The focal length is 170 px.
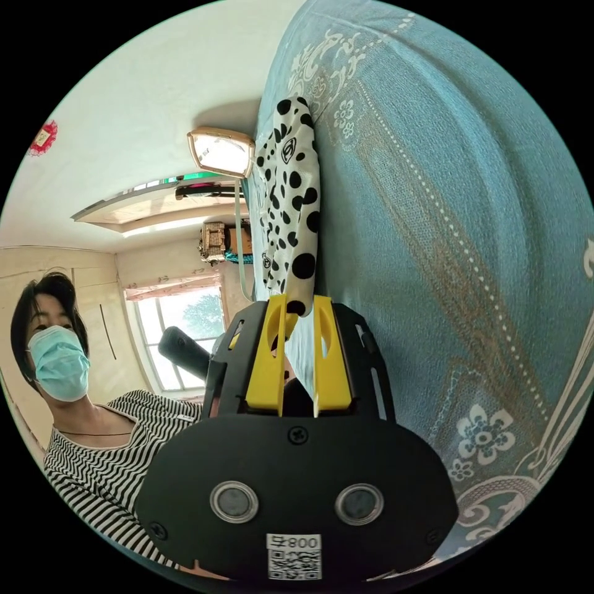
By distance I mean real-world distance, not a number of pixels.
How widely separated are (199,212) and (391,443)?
301.4cm

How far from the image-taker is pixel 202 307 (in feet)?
12.728

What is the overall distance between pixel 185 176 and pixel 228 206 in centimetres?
124.4

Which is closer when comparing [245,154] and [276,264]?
[276,264]

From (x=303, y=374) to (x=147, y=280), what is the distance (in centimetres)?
452.6

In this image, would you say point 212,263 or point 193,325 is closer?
point 212,263

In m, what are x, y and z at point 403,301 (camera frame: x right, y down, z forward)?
(0.082, -0.001, 0.123)

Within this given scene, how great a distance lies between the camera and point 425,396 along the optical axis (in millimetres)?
100

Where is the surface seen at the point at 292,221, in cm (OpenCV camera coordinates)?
(-1.2, -13.6, 27.4)

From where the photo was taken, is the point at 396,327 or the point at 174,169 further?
the point at 174,169

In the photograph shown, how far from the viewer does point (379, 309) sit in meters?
0.151

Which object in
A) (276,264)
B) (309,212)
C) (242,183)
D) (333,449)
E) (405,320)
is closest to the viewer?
(333,449)

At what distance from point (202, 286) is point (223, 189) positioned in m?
2.755

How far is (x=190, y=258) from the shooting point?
3.320 metres

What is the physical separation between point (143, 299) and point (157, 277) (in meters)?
0.743

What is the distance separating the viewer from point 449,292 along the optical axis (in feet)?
0.277

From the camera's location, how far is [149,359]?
3741 mm

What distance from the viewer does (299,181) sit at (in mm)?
216

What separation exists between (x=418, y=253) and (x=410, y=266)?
0.012 meters

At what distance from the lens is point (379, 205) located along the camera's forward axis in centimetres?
12.9

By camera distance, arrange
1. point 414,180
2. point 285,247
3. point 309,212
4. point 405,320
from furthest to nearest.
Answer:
point 285,247
point 309,212
point 405,320
point 414,180

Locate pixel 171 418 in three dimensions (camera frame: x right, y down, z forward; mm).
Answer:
(-367, 331, 349)

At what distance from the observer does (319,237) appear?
0.810 feet
